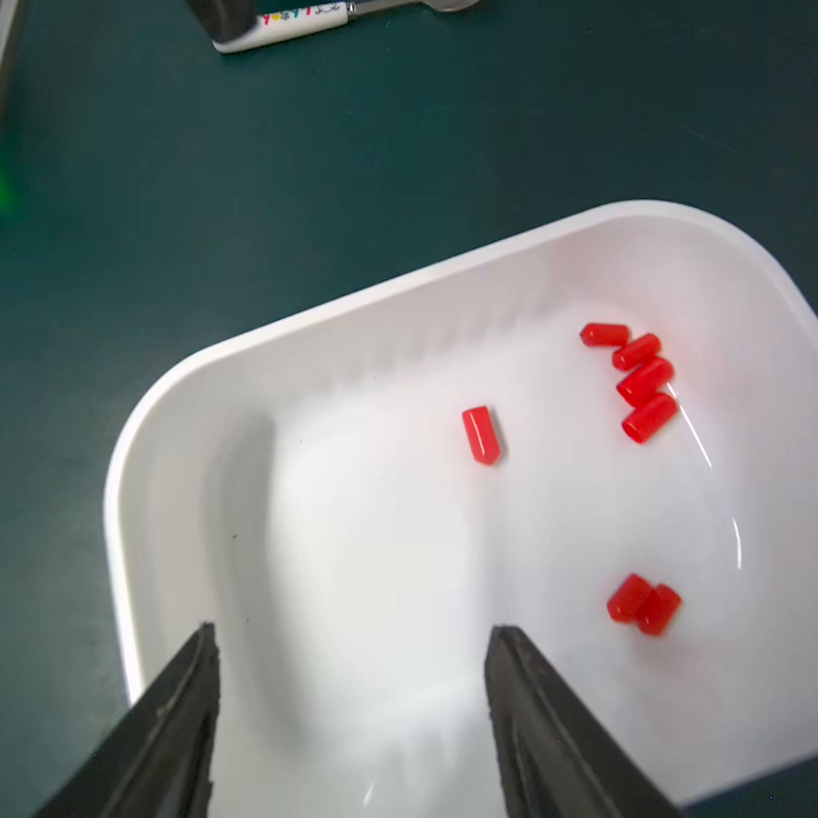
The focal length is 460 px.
Of the shallow white plastic tub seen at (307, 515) and the spoon, the manipulator's fingertips sit nearer to the shallow white plastic tub.
